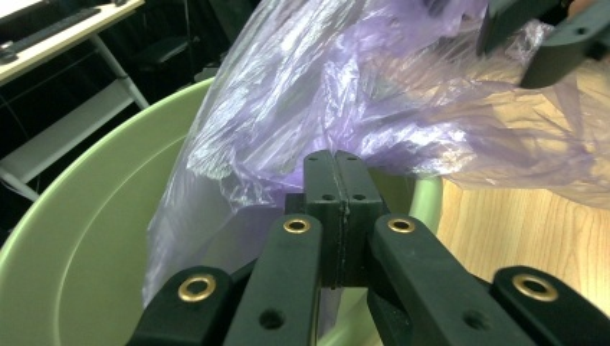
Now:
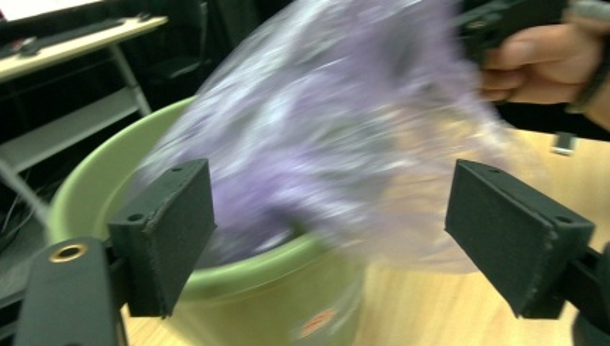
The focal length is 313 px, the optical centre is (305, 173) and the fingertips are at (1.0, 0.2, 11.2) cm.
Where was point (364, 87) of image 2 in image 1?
[451, 62]
